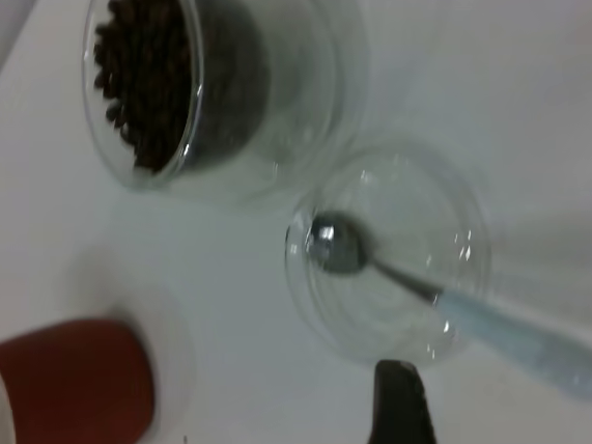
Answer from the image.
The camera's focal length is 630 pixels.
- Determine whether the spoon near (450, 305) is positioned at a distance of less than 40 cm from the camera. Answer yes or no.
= Yes.
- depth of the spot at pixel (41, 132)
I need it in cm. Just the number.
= 49.6
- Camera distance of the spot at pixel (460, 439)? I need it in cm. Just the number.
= 24.0
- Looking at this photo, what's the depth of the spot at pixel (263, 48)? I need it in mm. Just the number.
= 238
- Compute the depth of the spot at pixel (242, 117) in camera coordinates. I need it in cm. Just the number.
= 23.2
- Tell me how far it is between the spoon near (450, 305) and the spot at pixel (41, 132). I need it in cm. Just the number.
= 37.8
